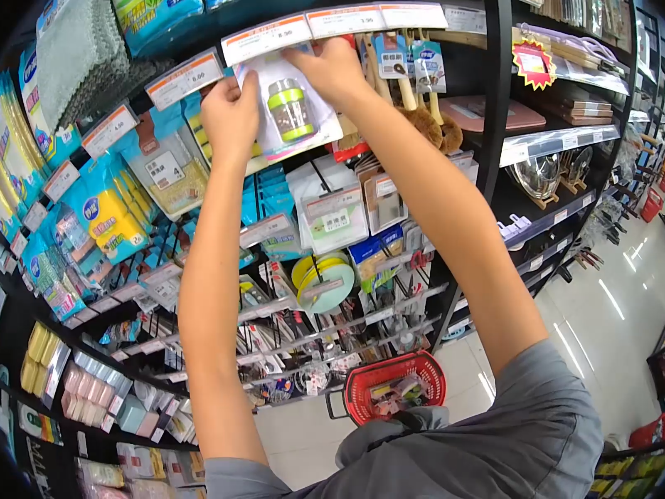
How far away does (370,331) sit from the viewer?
137.9cm

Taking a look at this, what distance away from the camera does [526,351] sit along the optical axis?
175 mm

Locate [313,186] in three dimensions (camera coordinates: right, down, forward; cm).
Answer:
(-3.7, -12.4, 49.6)

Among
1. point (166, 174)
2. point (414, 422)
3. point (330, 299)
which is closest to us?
point (166, 174)

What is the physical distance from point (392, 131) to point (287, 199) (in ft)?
1.041

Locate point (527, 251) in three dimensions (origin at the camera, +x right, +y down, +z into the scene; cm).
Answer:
(83.6, 0.8, 86.5)

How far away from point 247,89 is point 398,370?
1.308 metres

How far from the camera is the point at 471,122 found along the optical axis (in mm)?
475

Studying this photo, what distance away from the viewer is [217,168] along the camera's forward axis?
24.3cm

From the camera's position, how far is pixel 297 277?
709 mm

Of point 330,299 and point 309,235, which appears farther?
point 330,299

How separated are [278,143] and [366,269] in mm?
465

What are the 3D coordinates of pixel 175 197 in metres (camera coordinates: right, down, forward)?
(-0.298, -0.099, 0.411)

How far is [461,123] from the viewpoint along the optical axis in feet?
1.537

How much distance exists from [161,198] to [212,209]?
0.268 meters

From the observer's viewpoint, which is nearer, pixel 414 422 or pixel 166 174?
pixel 166 174

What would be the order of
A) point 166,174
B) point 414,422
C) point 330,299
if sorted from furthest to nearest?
point 330,299 → point 414,422 → point 166,174

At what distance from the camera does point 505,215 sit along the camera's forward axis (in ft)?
2.302

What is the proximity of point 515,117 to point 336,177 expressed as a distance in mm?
501

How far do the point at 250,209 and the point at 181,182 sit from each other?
7.08 inches

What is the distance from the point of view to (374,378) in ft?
4.081

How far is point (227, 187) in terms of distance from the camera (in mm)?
246
